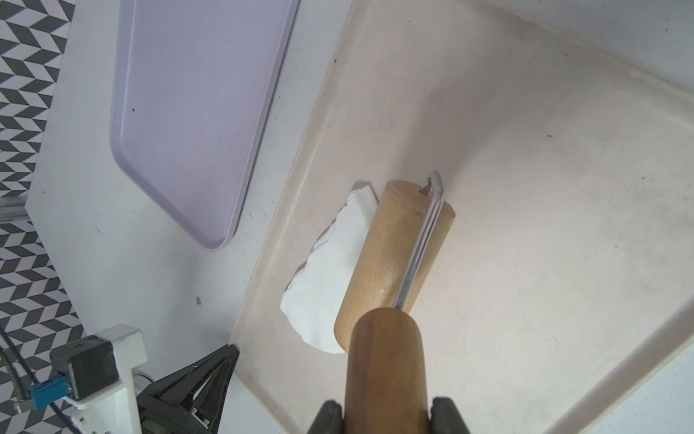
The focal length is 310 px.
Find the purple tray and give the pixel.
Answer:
(200, 88)

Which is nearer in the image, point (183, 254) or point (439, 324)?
point (439, 324)

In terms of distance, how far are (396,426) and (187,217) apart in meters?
0.34

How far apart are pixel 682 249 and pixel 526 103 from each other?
0.355ft

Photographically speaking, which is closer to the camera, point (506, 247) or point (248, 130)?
point (506, 247)

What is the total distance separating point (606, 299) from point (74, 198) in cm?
66.5

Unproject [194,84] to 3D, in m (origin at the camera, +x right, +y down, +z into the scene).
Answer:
(-0.150, -0.122, 0.320)

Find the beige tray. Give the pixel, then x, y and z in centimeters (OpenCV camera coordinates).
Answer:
[573,184], at (13.2, -1.8, 17.5)

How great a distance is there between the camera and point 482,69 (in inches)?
7.55

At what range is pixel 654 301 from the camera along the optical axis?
0.16 m

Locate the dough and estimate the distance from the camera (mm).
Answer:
(324, 289), 269 mm

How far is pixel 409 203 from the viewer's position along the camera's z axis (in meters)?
0.15

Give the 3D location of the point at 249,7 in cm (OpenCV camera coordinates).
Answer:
(-8.1, -16.5, 27.4)

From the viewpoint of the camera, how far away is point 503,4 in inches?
7.13

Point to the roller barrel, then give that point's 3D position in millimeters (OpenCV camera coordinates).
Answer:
(386, 255), at (20, 18, 151)

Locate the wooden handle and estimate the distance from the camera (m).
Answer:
[384, 365], 0.085 m

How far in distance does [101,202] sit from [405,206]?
485mm

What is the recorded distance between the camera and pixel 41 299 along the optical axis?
0.58 meters

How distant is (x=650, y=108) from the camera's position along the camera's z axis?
0.16 metres

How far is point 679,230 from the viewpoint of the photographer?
155 mm

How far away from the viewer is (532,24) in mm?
176

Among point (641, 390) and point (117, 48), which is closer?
point (641, 390)
